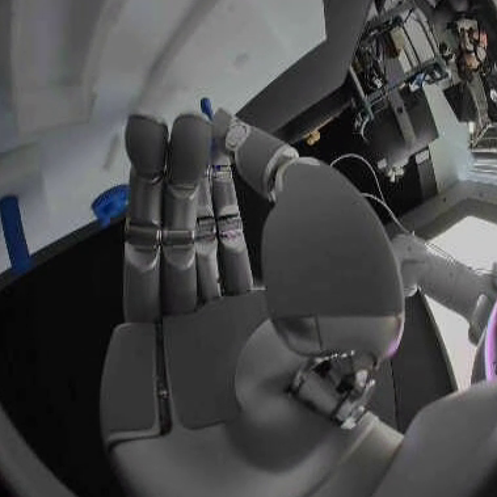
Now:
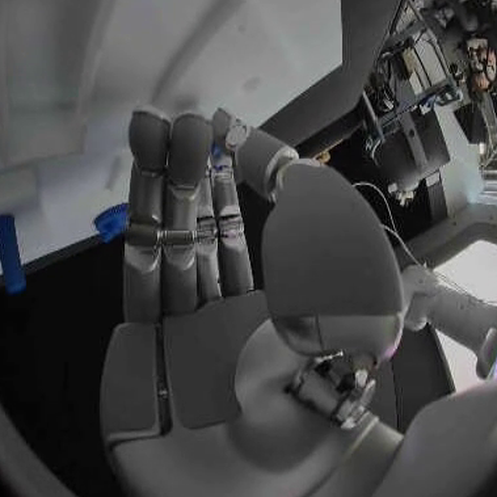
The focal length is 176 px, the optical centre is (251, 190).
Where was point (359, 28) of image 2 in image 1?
[342, 5]
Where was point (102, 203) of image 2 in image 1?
[100, 186]
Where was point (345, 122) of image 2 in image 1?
[334, 98]
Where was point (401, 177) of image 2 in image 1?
[391, 153]
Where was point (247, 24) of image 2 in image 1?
[236, 4]
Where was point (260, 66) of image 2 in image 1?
[248, 42]
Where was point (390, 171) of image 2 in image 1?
[379, 147]
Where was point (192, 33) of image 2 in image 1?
[187, 13]
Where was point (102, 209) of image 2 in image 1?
[100, 191]
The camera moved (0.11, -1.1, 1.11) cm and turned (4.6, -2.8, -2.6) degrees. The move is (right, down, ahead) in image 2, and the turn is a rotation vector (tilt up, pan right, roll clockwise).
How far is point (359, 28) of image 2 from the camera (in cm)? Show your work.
Same point in image 1: (342, 5)
Lens distortion: too large to triangulate
Depth by eye ≈ 12.1 cm
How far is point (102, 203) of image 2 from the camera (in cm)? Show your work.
Same point in image 1: (100, 186)
Lens distortion: too large to triangulate
Depth by eye ≈ 15.9 cm
